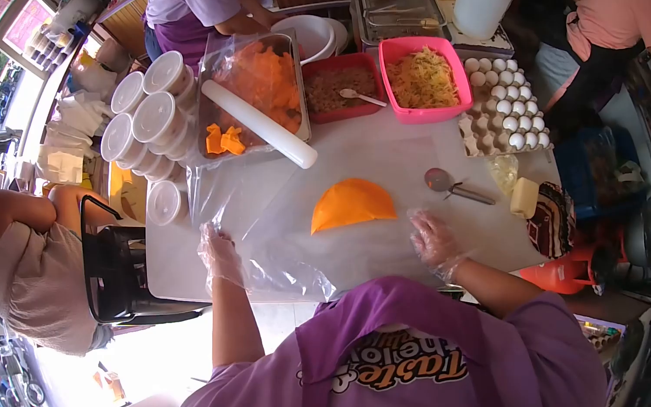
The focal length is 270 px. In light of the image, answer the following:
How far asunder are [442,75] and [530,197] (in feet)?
1.197

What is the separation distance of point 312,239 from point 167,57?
21.43 inches

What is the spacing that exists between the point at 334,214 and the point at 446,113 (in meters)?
0.329

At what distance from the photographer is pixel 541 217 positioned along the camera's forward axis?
0.504m

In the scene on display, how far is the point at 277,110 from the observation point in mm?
605

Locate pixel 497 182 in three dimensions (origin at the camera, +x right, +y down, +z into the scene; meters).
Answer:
(0.415, -0.049, 0.548)

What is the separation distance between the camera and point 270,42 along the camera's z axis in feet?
1.809

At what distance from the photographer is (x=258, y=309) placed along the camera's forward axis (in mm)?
1311

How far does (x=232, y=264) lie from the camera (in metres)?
0.451

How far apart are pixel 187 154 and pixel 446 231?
0.582 meters

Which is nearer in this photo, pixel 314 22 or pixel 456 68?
pixel 456 68

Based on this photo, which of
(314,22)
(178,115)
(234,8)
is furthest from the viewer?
(314,22)

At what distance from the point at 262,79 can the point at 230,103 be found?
0.087 metres

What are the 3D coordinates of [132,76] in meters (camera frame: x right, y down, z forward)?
(-0.480, -0.306, 0.471)

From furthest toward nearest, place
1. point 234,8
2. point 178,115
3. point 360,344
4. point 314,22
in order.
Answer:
1. point 314,22
2. point 234,8
3. point 178,115
4. point 360,344

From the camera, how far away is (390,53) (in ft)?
1.837

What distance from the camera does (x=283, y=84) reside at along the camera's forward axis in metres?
0.573

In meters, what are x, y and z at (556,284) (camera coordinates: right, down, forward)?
(0.972, 0.355, 0.772)

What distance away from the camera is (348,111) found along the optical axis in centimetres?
60.2

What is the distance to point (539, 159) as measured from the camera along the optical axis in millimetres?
535

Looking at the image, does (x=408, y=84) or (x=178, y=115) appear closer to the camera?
(x=178, y=115)

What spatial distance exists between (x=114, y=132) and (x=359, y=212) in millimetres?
596
